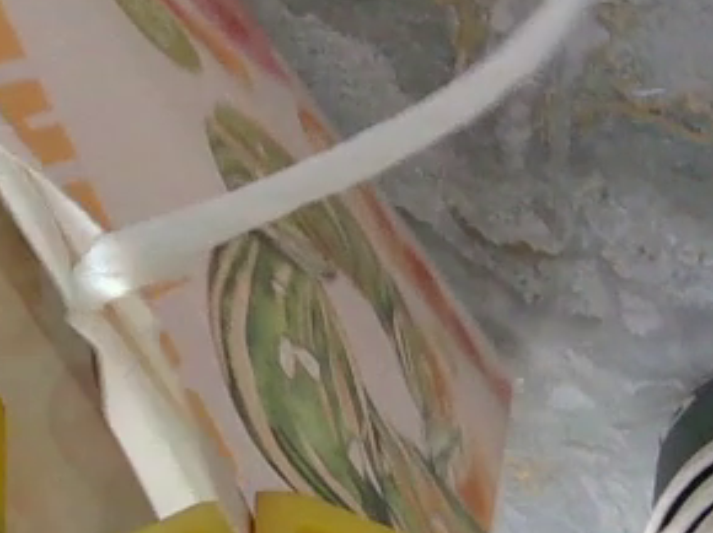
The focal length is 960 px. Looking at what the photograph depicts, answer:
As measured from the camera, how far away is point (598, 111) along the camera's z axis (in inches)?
13.35

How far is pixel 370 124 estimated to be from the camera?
354 mm

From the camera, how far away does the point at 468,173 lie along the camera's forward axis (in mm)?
351

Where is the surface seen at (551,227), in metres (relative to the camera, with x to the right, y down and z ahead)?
(0.068, -0.014, 0.347)

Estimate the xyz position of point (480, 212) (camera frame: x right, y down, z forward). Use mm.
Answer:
(44, -20, 352)

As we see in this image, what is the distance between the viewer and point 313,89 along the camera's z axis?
1.173 feet

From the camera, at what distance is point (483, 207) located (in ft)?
1.152

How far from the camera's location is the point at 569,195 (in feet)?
1.130

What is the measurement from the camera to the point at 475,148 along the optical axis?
1.144 feet

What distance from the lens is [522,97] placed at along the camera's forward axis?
343 mm

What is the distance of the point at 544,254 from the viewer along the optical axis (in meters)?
0.349
